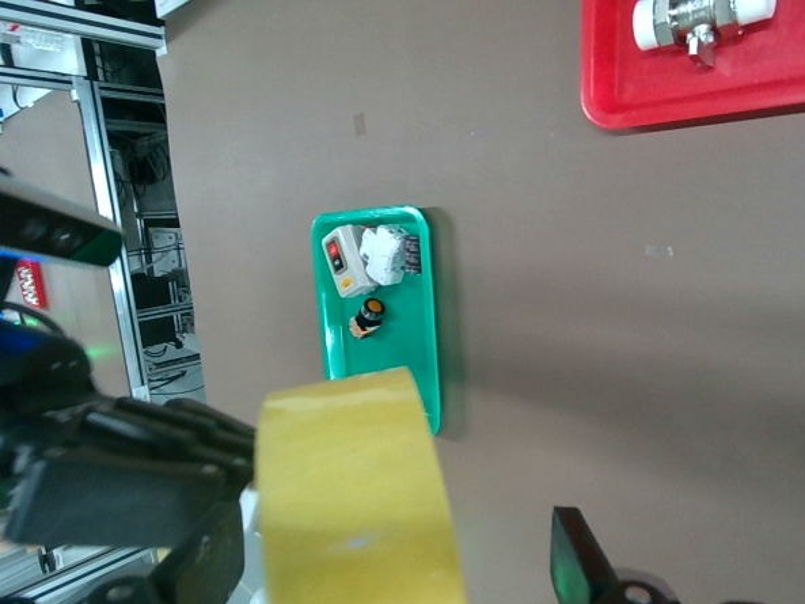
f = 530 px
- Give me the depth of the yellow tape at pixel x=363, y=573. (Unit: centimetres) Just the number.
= 12.8
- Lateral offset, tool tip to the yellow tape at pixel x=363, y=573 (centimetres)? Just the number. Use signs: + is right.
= -0.8
